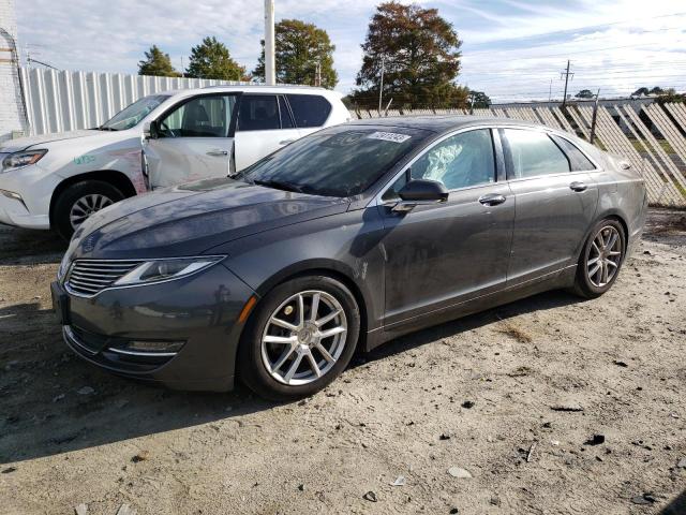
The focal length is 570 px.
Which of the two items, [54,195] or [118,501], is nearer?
[118,501]

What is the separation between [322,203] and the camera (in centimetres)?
342

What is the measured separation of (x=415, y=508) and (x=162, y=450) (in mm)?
1273

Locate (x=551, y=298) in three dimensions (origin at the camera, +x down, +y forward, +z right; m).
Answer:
(0.37, 5.12, 1.89)

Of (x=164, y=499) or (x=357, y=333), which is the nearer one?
(x=164, y=499)

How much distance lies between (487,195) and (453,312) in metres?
0.85

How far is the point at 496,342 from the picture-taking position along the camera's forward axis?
418cm

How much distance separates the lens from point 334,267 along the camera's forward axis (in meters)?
3.21

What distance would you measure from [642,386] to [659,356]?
0.57m

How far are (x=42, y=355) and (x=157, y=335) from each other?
4.57 feet

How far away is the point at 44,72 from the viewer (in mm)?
11359

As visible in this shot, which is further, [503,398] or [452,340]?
[452,340]

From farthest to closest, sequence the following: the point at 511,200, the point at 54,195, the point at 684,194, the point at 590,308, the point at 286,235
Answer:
the point at 684,194 → the point at 54,195 → the point at 590,308 → the point at 511,200 → the point at 286,235

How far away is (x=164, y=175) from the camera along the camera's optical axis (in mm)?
6559

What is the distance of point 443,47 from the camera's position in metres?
57.4

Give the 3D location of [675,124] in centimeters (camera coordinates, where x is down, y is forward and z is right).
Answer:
(-256, 1093, 644)

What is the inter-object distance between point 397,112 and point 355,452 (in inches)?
675

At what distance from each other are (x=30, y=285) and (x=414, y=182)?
12.5ft

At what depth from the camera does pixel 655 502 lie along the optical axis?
98.0 inches

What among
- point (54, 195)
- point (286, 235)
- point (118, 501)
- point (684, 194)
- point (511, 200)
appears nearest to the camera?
point (118, 501)

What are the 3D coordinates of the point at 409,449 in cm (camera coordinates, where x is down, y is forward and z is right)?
(96, 285, 34)

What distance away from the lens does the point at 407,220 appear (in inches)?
139

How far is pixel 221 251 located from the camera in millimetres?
2930
